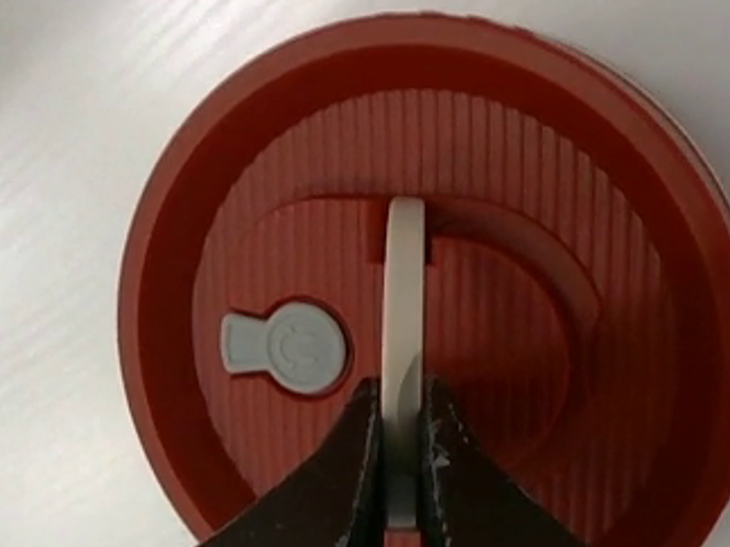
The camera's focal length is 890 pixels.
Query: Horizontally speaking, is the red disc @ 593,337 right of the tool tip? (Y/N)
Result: Y
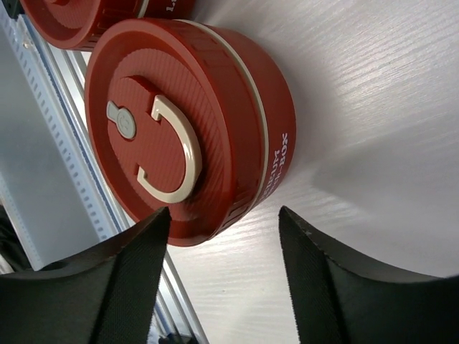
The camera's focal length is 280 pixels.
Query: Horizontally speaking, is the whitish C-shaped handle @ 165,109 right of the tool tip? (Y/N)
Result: N
